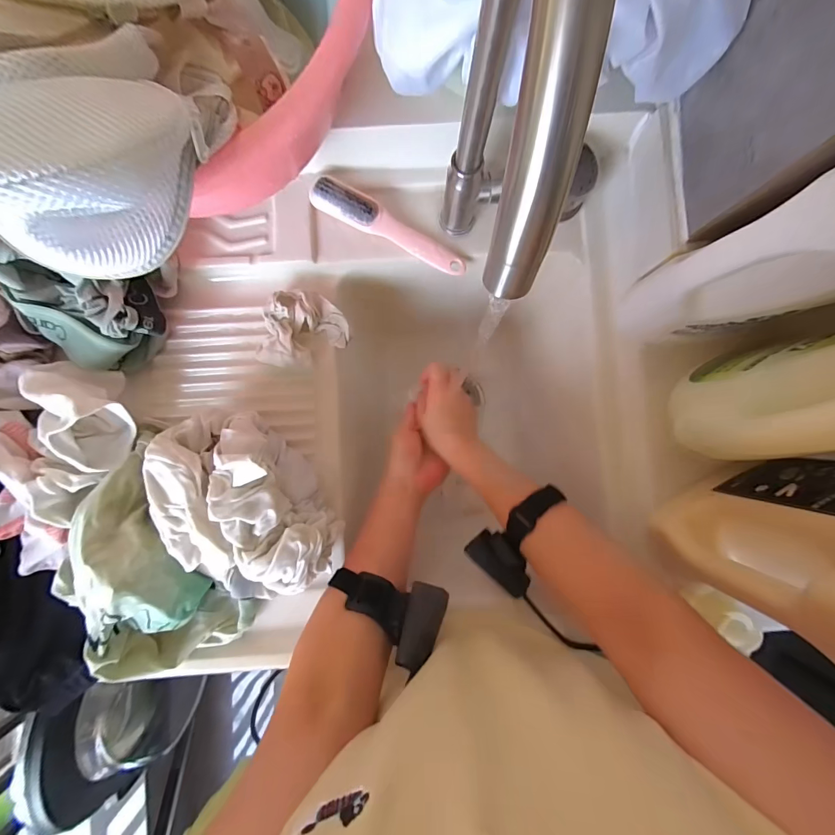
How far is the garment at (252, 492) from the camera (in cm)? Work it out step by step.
Opposite edges: (151, 519), (339, 520)
Actual size across the line of sight ≈ 18.0 cm
Size in pixels = √((339 - 151)² + (520 - 519)²) = 188 px
Focal length ≈ 390 px
Distance = focal length · actual size / size in pixels = 390 · 18.0 / 188 = 37.3 cm
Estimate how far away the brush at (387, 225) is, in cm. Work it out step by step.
Opposite edges: (311, 187), (465, 264)
Actual size across the line of sight ≈ 19.0 cm
Size in pixels = √((465 - 311)² + (264 - 187)²) = 172 px
Distance = focal length · actual size / size in pixels = 390 · 19.0 / 172 = 43.1 cm
